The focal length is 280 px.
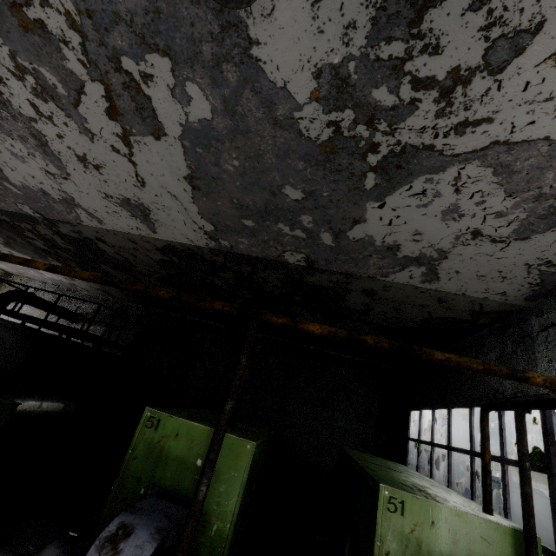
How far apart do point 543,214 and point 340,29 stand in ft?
12.0

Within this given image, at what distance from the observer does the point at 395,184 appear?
13.4ft

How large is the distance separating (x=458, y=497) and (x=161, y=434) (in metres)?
5.44

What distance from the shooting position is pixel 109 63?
3.58 m

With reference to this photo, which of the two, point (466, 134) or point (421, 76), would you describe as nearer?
point (421, 76)

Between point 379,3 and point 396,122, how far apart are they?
3.77 feet

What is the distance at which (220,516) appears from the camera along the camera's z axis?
4078 millimetres

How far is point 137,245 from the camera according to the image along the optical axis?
876 cm

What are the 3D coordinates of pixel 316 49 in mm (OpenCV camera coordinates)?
(395, -2342, 2844)

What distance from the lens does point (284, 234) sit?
19.7 ft

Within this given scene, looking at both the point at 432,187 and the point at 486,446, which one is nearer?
the point at 432,187

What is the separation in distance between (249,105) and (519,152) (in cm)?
327

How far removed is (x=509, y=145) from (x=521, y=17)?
1.28 metres

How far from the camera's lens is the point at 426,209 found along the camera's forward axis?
436 centimetres

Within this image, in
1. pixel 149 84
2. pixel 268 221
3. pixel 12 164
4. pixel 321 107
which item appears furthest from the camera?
pixel 12 164

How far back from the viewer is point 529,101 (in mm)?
2764

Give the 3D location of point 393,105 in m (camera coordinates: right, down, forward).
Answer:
(1.31, -1.94, 3.13)

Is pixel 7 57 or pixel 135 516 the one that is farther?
pixel 7 57

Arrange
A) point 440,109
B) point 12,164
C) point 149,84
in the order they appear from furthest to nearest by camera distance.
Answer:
point 12,164 → point 149,84 → point 440,109

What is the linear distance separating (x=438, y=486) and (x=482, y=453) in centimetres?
199

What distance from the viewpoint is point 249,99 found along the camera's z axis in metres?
3.51

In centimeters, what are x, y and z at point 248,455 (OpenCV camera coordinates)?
(-46, 280, 438)

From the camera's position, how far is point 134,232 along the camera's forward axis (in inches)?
313
